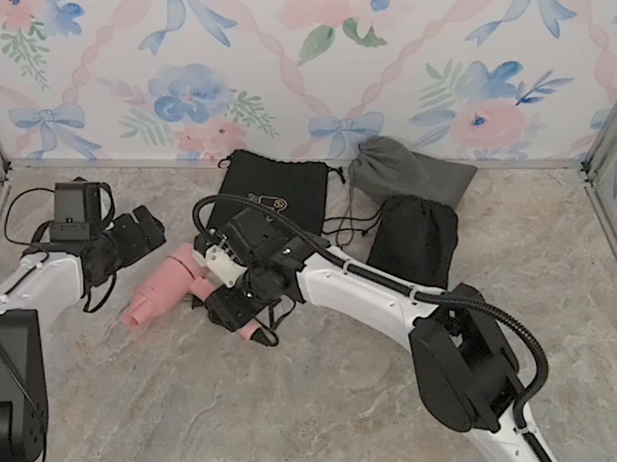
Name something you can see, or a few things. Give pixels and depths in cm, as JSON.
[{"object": "grey drawstring pouch", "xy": [382, 168], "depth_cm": 112.7}]
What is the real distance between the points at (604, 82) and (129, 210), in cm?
86.6
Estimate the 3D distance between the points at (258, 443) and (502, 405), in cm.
37.1
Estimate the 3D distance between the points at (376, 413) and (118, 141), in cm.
70.3
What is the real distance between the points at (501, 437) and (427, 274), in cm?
36.3
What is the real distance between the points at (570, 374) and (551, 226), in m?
0.292
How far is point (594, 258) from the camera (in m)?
1.089
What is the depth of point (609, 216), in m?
1.211
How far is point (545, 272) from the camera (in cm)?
107.3
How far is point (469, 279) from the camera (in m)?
1.068
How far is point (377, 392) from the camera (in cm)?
93.7
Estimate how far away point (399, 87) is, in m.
1.131
